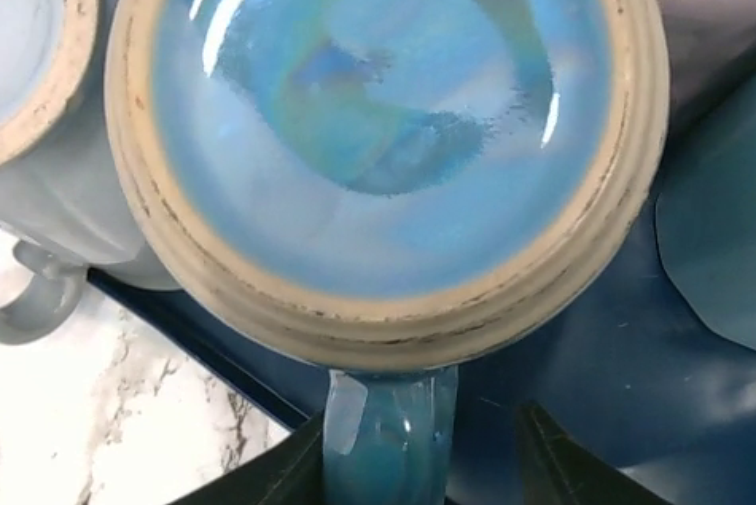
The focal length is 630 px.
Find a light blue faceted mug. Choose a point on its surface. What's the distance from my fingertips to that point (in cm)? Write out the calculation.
Where the fingertips would meet: at (435, 413), depth ≈ 14.9 cm
Light blue faceted mug: at (385, 150), depth ≈ 8.5 cm
Forward = object depth − fingertip depth = 8.5 − 14.9 = -6.4 cm
Right of the fingertips ≈ -0.4 cm
Down from the fingertips ≈ -4.4 cm
Distance = √(forward² + right² + down²) = √((-6.4)² + (-0.4)² + (-4.4)²) = 7.8 cm
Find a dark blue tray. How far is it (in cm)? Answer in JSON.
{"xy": [747, 437], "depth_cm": 19.7}
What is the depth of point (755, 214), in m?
0.133
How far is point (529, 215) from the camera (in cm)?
8.4
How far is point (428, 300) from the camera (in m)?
0.085
